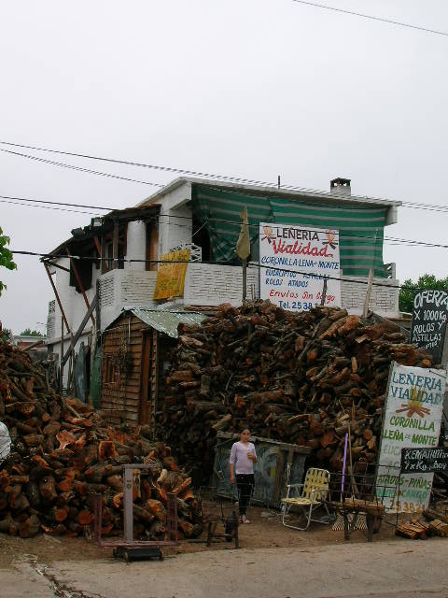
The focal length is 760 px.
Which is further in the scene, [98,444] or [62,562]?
[98,444]

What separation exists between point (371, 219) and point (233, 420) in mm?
11819

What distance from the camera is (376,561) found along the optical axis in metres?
9.12

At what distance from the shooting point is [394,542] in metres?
10.4

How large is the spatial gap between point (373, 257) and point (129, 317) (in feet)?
28.7

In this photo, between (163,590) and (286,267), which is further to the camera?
(286,267)

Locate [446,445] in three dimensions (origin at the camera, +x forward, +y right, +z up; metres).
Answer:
(13.01, 3.83, -2.51)

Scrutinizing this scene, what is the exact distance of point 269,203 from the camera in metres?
22.9

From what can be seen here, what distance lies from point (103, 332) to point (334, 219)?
816 centimetres

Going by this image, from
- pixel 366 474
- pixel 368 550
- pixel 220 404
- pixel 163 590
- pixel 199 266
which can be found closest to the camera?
pixel 163 590

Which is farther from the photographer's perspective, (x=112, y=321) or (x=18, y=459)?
(x=112, y=321)

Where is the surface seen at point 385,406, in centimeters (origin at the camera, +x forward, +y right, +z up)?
(1191, 254, -170)

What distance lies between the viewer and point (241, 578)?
8109mm

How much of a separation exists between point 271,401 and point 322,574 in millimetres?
5932

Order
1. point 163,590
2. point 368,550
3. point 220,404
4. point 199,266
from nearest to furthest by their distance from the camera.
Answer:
point 163,590 < point 368,550 < point 220,404 < point 199,266

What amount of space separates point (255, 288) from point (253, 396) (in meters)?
7.61

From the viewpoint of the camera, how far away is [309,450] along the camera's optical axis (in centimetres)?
1248

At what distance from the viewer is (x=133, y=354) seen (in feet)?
63.6

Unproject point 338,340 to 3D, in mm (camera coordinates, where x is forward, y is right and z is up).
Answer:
(13625, 2060, -749)

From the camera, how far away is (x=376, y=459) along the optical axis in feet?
38.8

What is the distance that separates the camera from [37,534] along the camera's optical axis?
947 cm

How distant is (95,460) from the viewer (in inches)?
413

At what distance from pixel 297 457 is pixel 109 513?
3.98 meters
